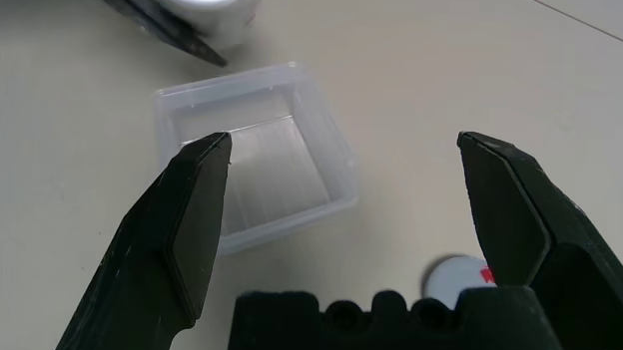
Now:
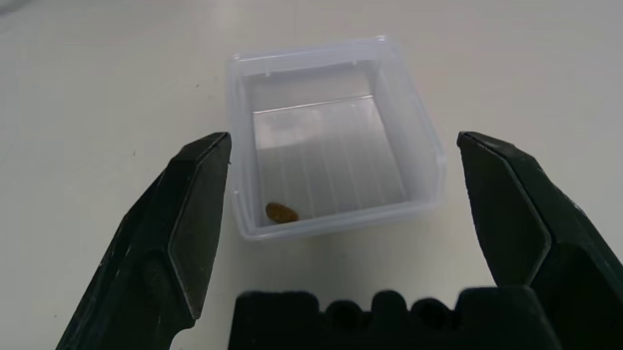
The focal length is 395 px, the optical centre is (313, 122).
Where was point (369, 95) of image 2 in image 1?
[289, 115]
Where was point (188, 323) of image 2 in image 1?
on the gripper
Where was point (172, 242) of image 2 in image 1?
on the gripper
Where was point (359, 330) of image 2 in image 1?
on the gripper
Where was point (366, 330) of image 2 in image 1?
on the gripper
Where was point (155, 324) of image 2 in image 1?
on the gripper
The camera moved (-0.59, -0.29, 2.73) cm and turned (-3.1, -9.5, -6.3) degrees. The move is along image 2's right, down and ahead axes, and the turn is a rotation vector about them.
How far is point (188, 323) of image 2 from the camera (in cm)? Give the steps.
Same point in image 1: it moves with the camera, so can't triangulate
Estimated depth ~ 8.5 cm
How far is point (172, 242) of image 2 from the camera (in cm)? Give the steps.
Same point in image 1: it moves with the camera, so can't triangulate
Estimated depth ~ 7.6 cm
